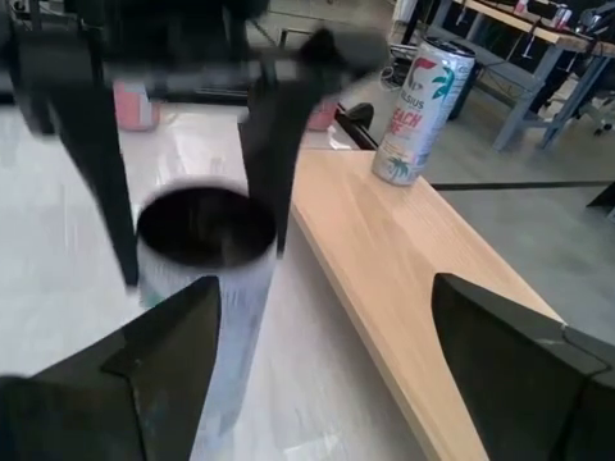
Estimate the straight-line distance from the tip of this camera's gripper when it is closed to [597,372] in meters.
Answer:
0.060

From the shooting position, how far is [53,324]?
0.297m

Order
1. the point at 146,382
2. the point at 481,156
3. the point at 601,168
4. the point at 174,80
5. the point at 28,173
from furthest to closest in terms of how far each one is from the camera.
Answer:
the point at 601,168 > the point at 481,156 > the point at 28,173 > the point at 174,80 > the point at 146,382

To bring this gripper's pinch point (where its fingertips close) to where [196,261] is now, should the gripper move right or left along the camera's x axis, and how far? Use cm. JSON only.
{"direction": "left", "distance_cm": 4.7}

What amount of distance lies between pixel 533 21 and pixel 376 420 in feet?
11.706

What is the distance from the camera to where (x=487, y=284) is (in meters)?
0.396

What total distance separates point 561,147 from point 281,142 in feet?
13.604

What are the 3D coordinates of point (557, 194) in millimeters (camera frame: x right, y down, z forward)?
(1692, -247, 2876)

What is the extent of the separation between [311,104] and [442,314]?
0.115m

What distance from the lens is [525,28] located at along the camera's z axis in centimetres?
296.6

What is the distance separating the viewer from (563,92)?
11.411ft

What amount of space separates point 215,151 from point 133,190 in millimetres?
138

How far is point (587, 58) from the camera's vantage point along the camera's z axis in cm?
317.5

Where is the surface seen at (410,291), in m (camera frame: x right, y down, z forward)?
(0.088, 0.052, 0.359)

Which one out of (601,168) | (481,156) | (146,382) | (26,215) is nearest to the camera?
(146,382)

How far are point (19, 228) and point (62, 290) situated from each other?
0.088m

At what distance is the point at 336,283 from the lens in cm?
34.9

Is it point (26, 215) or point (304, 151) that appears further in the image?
point (304, 151)

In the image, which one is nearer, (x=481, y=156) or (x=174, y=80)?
(x=174, y=80)

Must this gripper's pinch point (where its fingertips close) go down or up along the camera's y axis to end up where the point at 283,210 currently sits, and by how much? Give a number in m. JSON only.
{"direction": "up", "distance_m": 0.027}

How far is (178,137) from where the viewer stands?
55.1cm

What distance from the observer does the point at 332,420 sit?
0.980ft

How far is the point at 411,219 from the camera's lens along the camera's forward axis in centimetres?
45.0

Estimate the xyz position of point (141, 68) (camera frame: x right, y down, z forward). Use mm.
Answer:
(-61, -59, 149)

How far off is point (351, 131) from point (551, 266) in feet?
6.151

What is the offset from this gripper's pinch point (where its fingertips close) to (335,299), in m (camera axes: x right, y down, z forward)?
(0.020, 0.046, 0.282)

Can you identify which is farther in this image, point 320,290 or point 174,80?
point 320,290
